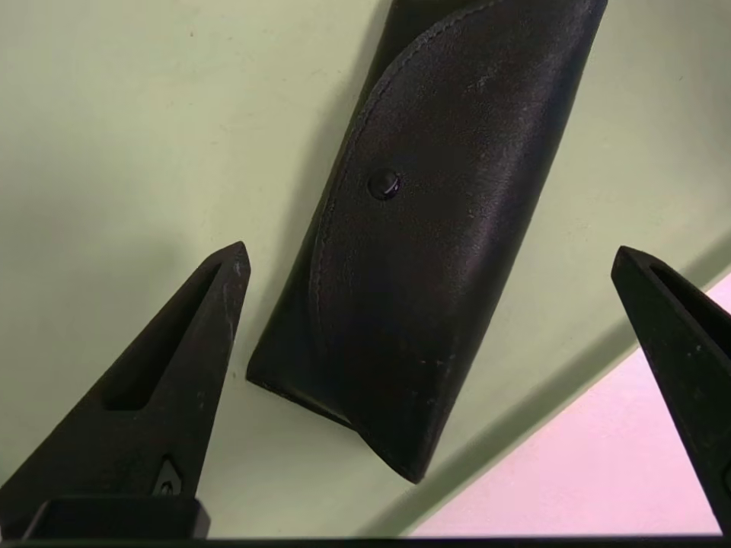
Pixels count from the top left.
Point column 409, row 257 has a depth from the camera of 6 inches.
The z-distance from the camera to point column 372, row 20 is 7 inches.
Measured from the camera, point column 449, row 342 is 6 inches away.
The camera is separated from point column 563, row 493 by 8 inches.
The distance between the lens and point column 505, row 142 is 6 inches.
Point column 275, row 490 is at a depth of 7 inches.
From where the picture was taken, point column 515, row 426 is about 8 inches away.
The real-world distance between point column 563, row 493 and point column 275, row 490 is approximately 5 inches.
